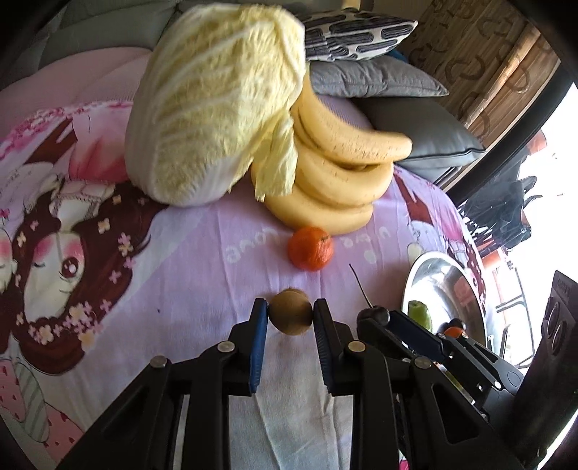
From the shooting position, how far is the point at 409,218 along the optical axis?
0.33 meters

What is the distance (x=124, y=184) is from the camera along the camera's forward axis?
16.9 centimetres

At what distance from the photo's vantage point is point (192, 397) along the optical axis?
5.2cm

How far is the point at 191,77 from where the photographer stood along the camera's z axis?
7.5cm

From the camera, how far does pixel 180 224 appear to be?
0.17 meters

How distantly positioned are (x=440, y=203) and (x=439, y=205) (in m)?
0.01

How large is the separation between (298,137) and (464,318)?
35.8 cm

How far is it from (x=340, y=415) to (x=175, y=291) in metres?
0.17

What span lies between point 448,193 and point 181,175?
1.06 m

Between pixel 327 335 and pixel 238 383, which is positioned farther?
pixel 327 335

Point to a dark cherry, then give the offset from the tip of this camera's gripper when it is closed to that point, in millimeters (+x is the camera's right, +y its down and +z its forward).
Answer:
(373, 313), offset (63, 13, 19)

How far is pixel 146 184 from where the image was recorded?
0.453 ft

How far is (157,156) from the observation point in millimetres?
113

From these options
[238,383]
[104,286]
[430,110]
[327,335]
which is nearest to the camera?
[238,383]

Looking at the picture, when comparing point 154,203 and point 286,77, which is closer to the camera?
point 286,77

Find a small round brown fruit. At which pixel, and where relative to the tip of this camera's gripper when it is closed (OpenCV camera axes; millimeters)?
[289, 324], offset (1, 7, -13)

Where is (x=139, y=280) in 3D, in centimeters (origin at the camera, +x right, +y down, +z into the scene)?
(-11.3, 2.4, 14.0)

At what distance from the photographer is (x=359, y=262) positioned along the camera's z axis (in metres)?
0.23

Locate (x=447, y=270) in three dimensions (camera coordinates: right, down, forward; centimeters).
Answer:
(23.5, 3.2, 26.6)
